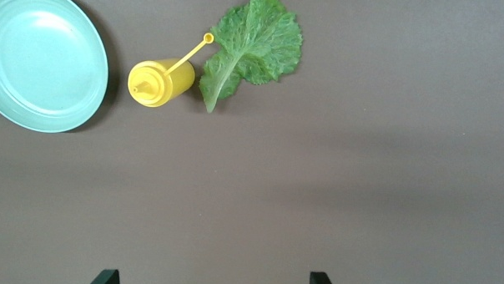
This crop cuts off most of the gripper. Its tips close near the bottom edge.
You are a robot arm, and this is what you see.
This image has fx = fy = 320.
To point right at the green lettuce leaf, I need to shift 39 mm to the right and 196 mm up.
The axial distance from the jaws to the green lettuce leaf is 290 mm.
